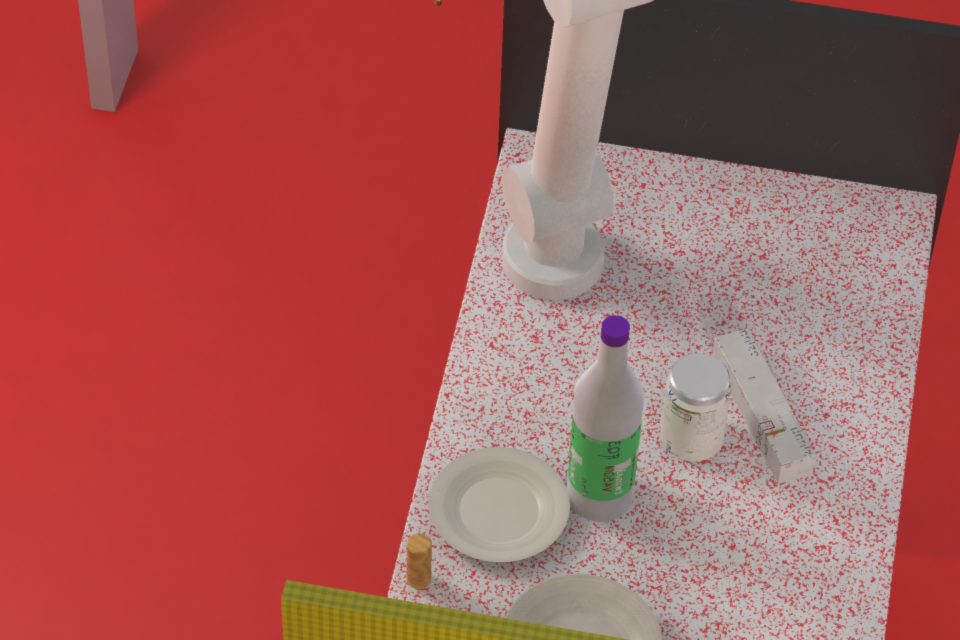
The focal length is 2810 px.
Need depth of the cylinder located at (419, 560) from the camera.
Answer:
3.05 meters.
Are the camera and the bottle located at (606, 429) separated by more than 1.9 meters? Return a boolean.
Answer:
True
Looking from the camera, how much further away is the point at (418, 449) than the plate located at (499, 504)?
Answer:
1.01 meters.
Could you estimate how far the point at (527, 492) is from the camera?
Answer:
3.17 meters.
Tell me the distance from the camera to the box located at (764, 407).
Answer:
3.22 meters.
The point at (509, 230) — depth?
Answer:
3.38 meters.
